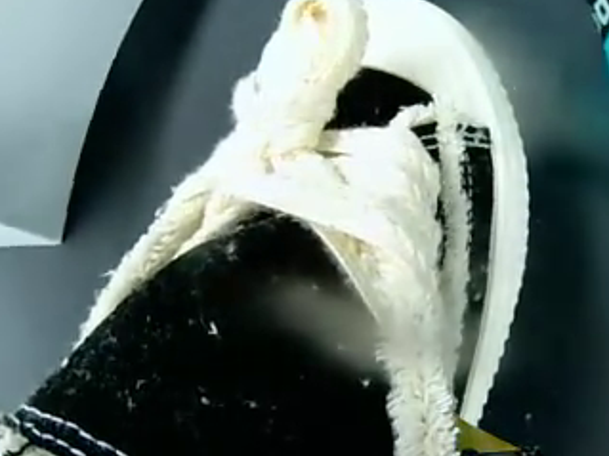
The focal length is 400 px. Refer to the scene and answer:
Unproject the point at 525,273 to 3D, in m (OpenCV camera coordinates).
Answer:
(0.109, 0.022, 0.178)

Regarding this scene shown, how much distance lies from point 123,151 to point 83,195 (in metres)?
0.046

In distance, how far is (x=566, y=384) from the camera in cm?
15.9

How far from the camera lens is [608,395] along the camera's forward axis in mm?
150

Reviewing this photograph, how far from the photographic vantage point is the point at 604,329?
15.9cm

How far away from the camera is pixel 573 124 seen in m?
0.190

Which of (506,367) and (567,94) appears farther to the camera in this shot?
(567,94)

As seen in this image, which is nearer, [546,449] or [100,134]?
[546,449]

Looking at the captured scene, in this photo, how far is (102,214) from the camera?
0.858 ft

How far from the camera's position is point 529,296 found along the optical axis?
17.5 centimetres

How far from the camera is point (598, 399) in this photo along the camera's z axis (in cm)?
15.1

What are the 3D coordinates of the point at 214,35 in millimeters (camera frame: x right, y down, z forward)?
(-76, -143, 276)

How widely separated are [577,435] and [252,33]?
324 mm

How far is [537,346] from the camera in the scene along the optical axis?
0.552ft

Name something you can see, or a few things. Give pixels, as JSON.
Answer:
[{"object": "shoe", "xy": [308, 311]}]

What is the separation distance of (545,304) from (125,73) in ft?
1.122

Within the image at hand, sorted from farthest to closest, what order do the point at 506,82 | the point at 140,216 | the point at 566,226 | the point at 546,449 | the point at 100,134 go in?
1. the point at 100,134
2. the point at 140,216
3. the point at 506,82
4. the point at 566,226
5. the point at 546,449

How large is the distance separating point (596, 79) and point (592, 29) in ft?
0.156
